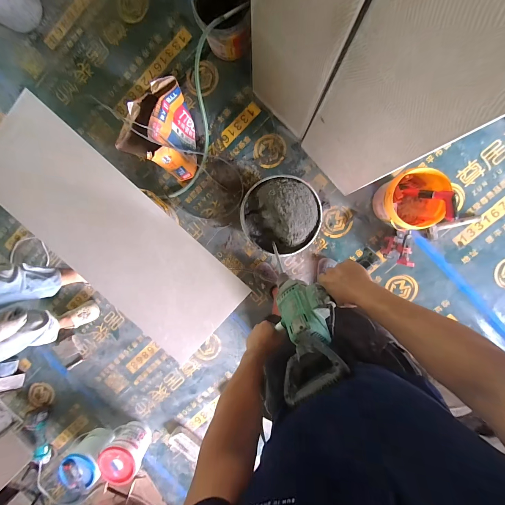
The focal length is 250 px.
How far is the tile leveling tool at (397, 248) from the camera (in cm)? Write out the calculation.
Opposite edges: (397, 230), (397, 264)
Physical size across the view ≈ 15.8 cm
Size in pixels = 264 - 230 = 34 px
Distance from the camera = focal length × physical size / size in pixels = 250 × 15.8 / 34 = 116.2 cm
